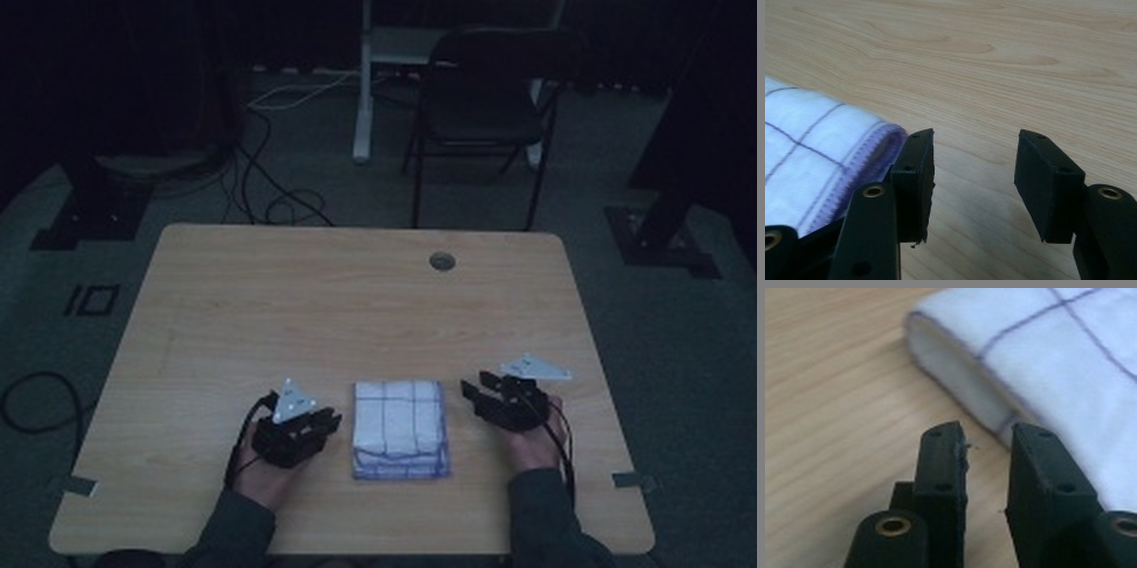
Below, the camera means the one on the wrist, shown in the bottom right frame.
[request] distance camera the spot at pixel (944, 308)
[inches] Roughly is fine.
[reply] 6 in
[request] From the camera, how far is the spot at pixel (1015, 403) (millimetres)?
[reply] 133 mm
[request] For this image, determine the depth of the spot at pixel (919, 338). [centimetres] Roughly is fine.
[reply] 15 cm
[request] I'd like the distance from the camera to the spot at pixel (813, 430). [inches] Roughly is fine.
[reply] 5 in
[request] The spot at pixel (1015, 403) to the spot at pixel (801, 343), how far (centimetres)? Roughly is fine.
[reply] 8 cm
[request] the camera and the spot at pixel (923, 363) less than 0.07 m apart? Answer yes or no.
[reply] no
